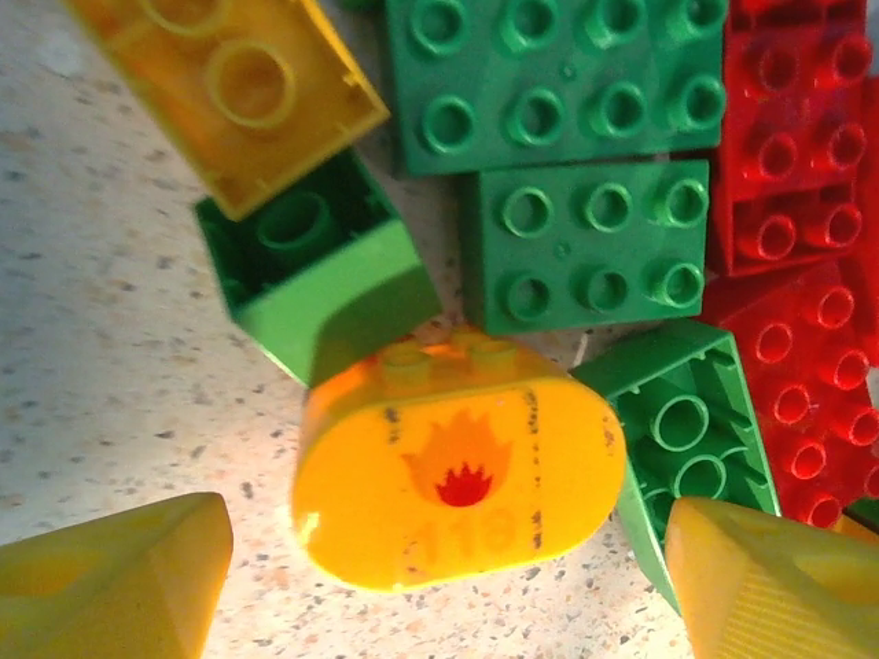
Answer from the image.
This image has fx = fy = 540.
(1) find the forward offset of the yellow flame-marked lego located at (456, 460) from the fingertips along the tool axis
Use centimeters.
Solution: 0.7 cm
